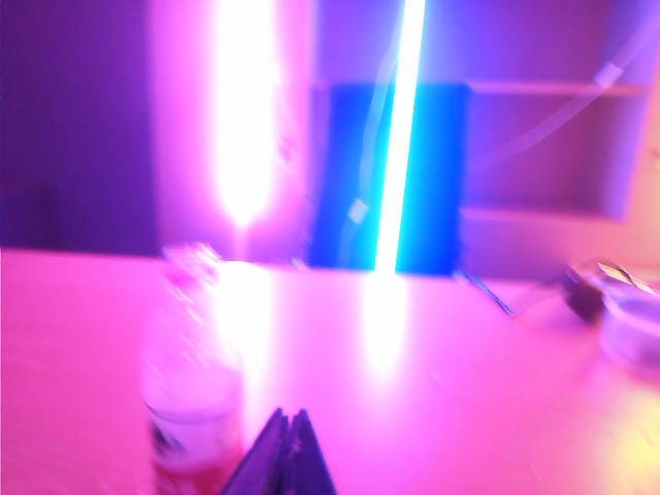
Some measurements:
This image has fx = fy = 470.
Prompt: What's the 3D distance the bottle at (191, 370) to point (570, 454) in cm?
Response: 37.7

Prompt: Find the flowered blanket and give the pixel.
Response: no flowered blanket in view

